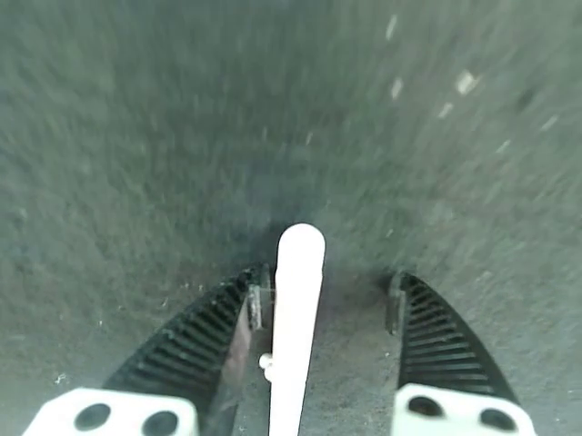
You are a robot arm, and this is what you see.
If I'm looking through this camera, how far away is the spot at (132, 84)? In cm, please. 9.1 cm.
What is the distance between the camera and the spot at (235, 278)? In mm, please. 121 mm.
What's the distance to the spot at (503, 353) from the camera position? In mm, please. 147 mm.
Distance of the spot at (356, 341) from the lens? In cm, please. 14.9 cm.
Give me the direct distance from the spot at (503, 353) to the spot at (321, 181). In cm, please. 9.9 cm.
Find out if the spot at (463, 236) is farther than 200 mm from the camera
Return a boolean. False
